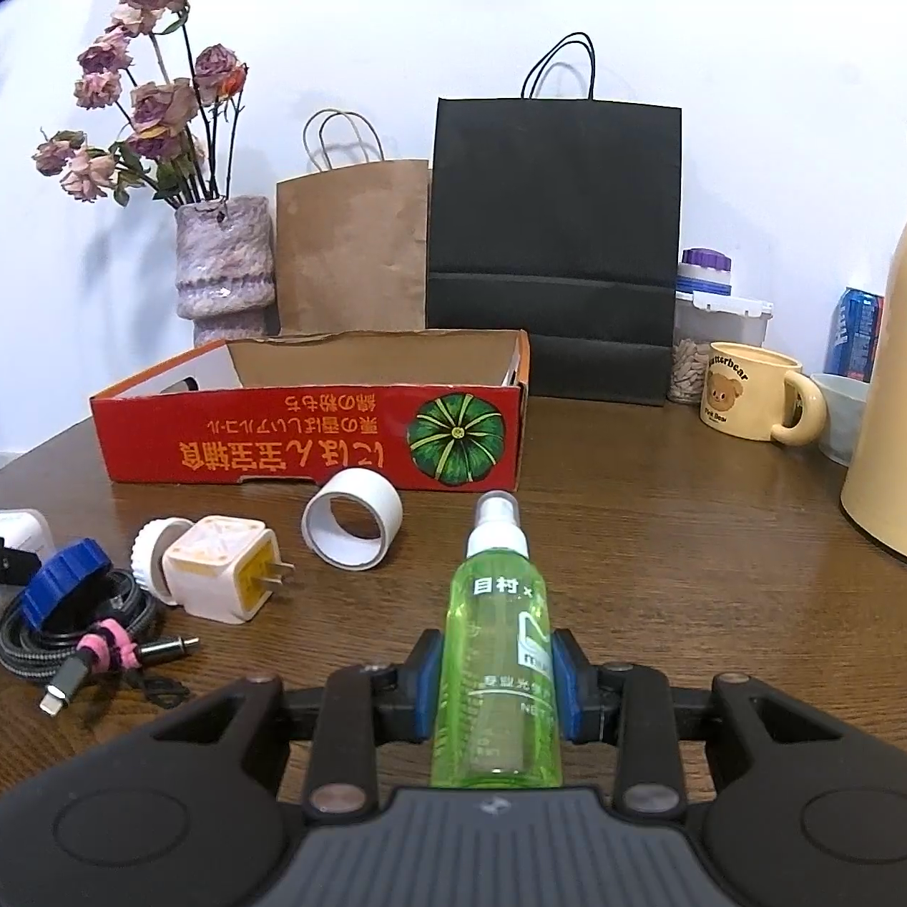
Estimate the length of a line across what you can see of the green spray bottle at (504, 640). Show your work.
Actual span ≈ 2.7 cm
Opposite edges: (444, 640), (551, 640)
Span in the image = 551 - 444 = 107 px
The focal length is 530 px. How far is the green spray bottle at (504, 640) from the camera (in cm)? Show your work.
Depth = focal length * actual span / span in the image = 530 * 2.7 / 107 = 13.4 cm
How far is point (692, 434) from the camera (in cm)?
46.4
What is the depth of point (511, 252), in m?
0.491
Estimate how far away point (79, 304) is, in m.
0.670
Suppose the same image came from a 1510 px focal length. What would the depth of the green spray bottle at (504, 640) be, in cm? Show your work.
Depth = focal length * actual span / span in the image = 1510 * 2.7 / 107 = 38.1 cm
